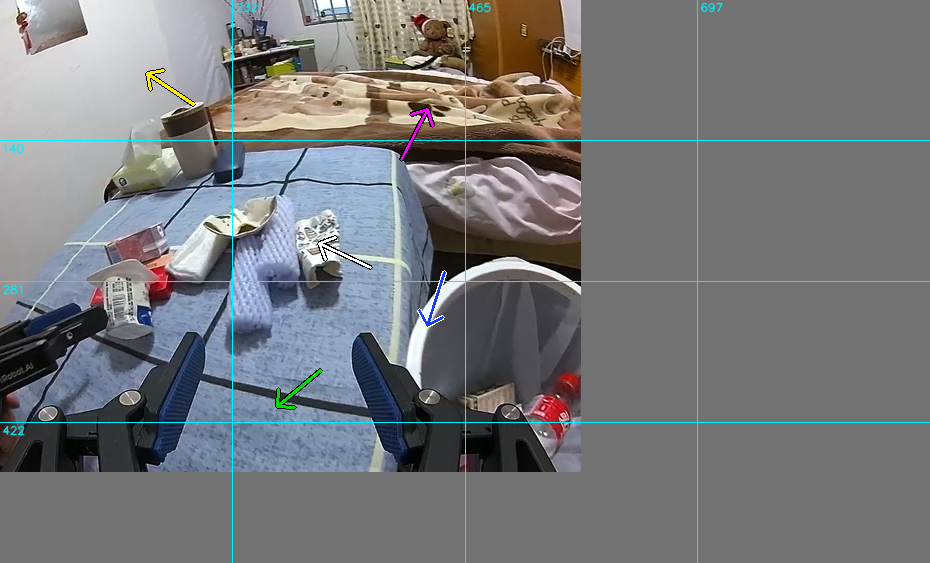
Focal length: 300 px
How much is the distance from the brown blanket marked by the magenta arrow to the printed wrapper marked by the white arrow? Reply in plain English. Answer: Around 80 cm, point to point.
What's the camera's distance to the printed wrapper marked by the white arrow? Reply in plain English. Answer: Estimated at 29 cm.
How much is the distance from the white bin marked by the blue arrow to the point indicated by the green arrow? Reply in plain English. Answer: Somewhere around 13 cm.
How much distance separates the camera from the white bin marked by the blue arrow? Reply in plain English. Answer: I'd say 21 cm.
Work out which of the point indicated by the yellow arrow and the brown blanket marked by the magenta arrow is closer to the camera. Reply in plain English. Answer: The brown blanket marked by the magenta arrow, it seems.
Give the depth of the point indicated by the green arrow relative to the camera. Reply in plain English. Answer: That's 19 cm.
